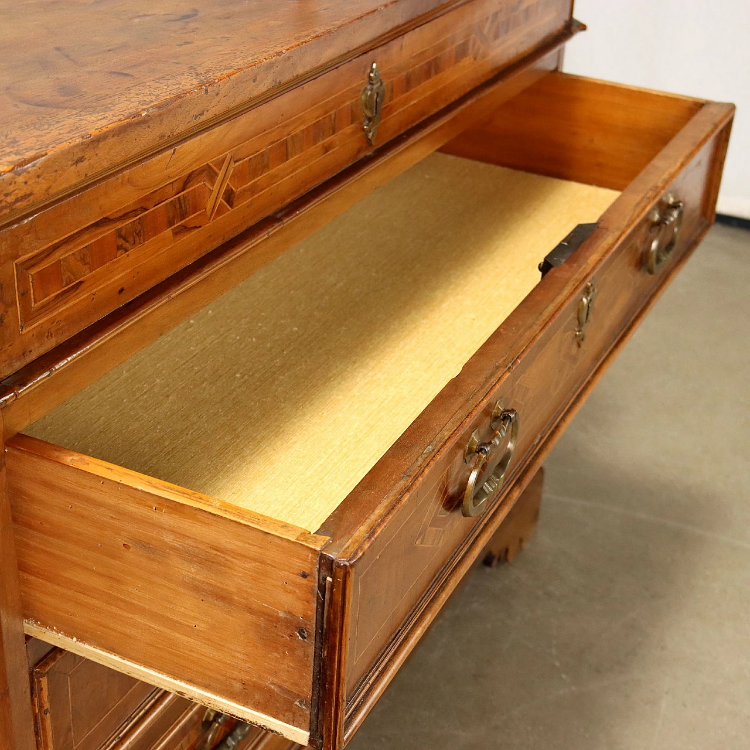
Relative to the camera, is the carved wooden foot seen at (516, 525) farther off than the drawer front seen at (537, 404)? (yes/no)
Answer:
Yes.
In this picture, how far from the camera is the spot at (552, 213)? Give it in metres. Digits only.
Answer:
2.182
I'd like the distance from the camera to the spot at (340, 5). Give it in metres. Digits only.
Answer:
1.602
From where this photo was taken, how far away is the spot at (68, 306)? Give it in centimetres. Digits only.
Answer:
132.2
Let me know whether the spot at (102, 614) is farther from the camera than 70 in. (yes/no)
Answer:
No.
